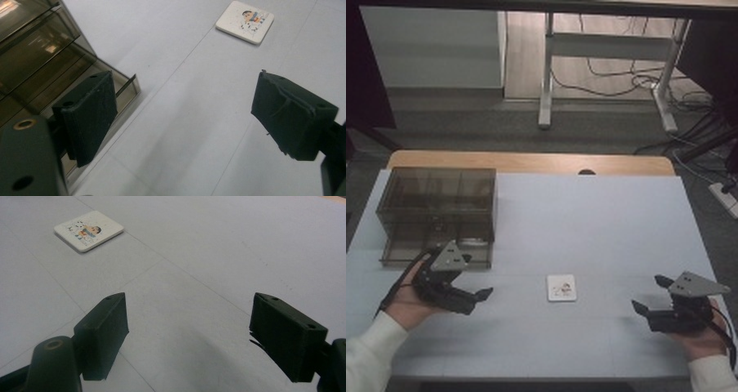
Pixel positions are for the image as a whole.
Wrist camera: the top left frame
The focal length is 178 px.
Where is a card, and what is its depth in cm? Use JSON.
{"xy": [245, 21], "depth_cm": 22.1}
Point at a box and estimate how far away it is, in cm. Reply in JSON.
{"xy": [37, 61], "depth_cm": 15.2}
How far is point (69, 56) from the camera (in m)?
0.204
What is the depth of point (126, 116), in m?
0.172
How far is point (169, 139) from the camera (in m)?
0.161
